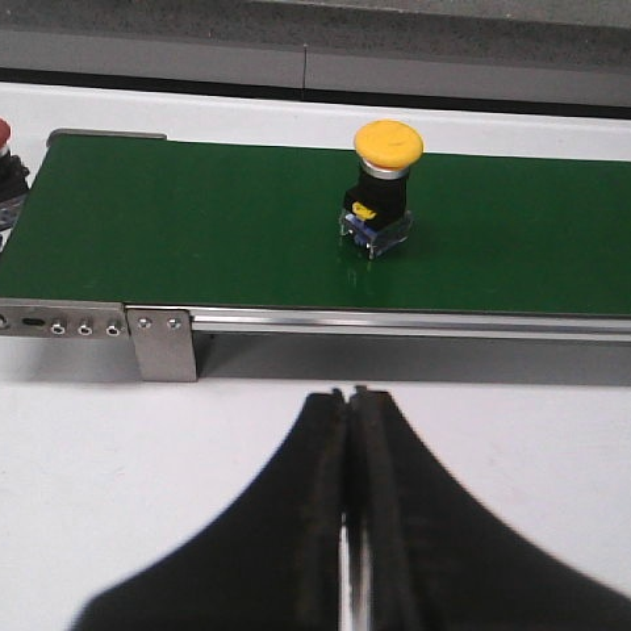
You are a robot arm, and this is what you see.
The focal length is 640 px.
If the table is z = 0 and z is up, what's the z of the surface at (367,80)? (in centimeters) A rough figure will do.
Its height is 2 centimetres.
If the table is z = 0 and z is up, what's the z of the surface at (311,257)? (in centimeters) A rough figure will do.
Its height is 7 centimetres.
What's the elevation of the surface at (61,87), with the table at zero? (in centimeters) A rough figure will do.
Its height is 0 centimetres.
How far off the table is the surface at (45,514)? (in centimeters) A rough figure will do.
It's 0 centimetres up.
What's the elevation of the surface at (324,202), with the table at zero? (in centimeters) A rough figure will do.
It's 7 centimetres up.
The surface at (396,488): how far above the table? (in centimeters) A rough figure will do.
Its height is 27 centimetres.
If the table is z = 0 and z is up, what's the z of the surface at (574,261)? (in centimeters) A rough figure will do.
It's 7 centimetres up.
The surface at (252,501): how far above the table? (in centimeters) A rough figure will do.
Its height is 27 centimetres.
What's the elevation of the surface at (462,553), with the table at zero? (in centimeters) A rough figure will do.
It's 28 centimetres up.
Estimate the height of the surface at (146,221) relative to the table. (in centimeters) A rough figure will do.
Its height is 7 centimetres.
